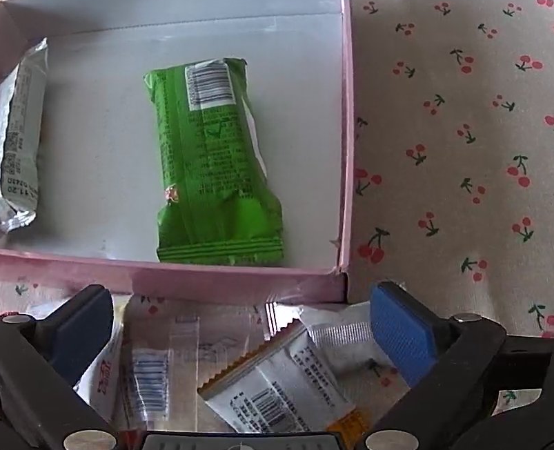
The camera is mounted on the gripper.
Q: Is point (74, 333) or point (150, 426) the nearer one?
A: point (74, 333)
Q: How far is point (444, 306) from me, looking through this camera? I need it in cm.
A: 21.8 cm
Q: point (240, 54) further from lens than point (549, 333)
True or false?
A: true
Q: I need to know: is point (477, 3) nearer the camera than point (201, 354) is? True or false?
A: false
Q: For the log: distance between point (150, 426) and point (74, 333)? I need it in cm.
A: 10.6 cm
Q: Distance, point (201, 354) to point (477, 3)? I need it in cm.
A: 27.0 cm
